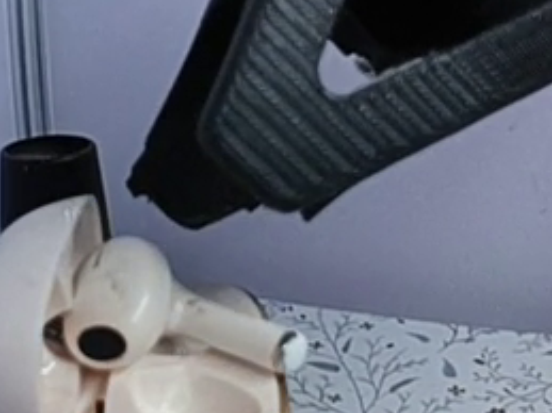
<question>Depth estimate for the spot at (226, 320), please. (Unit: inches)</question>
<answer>around 3.7 in</answer>
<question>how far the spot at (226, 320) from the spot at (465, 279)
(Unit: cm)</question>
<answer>around 68.3 cm</answer>
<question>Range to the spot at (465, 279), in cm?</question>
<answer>around 74.2 cm</answer>
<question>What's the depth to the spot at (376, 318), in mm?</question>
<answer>around 714 mm</answer>
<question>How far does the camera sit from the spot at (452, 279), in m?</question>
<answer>around 0.746 m</answer>
